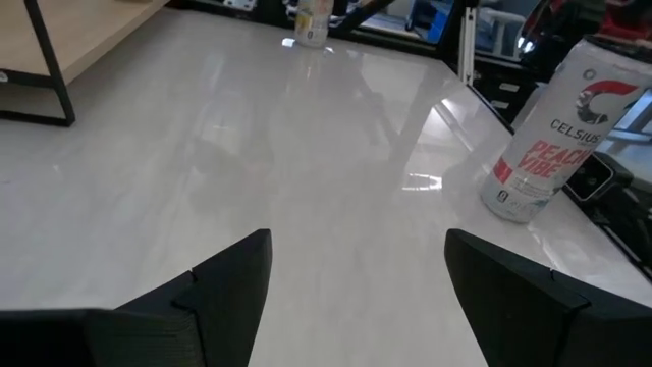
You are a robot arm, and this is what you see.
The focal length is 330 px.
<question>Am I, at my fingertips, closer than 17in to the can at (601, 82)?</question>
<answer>Yep.</answer>
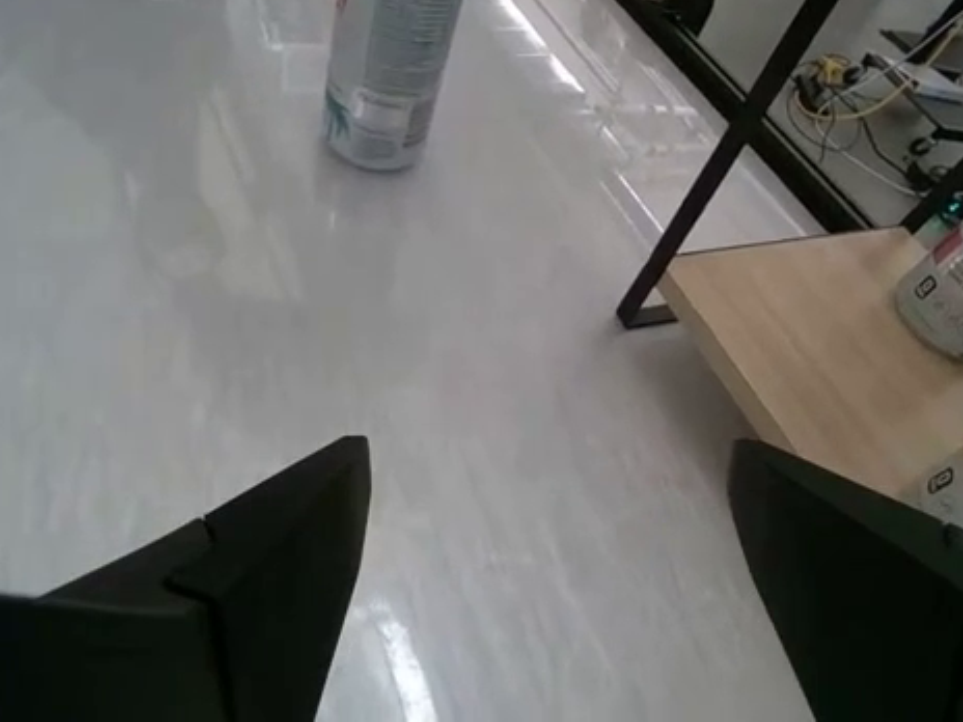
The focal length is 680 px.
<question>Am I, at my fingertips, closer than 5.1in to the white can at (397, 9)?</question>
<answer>Nope.</answer>
